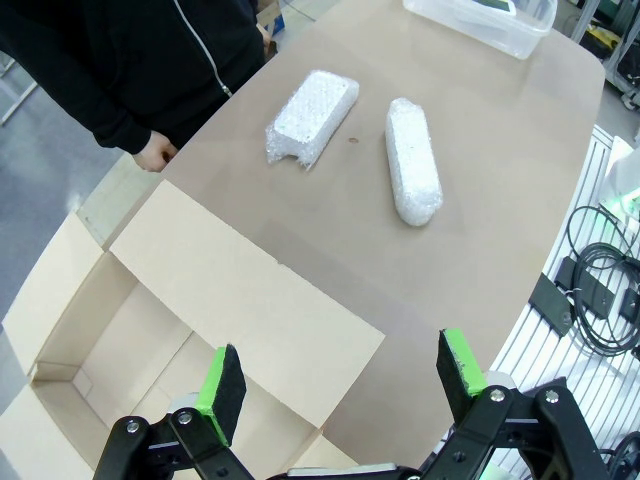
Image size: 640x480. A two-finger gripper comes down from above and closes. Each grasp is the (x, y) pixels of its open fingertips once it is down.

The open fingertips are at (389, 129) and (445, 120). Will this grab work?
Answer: No

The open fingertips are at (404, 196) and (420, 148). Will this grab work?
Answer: No

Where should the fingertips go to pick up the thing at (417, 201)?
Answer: [[384, 159], [437, 161]]

